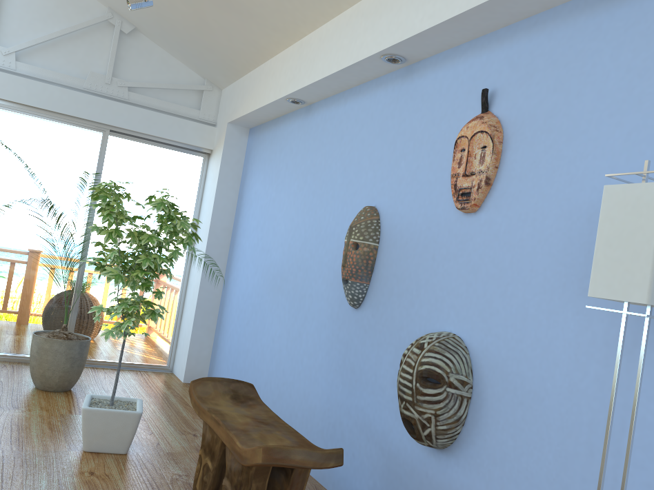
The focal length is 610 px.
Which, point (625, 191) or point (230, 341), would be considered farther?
point (230, 341)

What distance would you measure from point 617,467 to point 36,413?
316 centimetres

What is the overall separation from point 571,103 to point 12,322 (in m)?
4.41

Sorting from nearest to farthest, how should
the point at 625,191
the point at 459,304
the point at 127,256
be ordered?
the point at 625,191 → the point at 459,304 → the point at 127,256

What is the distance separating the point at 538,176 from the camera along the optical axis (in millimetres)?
2194

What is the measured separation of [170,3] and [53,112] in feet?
4.36

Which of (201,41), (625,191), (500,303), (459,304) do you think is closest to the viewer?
(625,191)

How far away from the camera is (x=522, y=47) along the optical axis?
2.38 meters

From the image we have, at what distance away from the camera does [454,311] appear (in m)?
2.48

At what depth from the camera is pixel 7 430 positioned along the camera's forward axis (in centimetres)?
322

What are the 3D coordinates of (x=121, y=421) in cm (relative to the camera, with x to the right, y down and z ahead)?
(-105, 90, 310)

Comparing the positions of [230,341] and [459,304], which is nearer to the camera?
[459,304]

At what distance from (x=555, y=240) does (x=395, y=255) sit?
3.14 feet

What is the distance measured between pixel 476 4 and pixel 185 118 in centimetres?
354

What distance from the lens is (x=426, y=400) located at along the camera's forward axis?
2.31 meters

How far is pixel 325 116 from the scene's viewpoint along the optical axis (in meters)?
3.89

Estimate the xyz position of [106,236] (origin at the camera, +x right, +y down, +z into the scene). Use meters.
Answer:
(-1.10, -0.04, 3.05)

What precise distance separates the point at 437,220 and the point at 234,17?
2.31 metres

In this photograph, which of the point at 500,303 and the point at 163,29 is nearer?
the point at 500,303

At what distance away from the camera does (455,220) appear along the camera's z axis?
2.57 metres

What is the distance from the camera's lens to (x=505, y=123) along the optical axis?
240 cm

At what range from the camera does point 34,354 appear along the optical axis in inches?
160

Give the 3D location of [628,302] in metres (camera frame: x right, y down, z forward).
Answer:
(0.77, 0.15, 1.56)
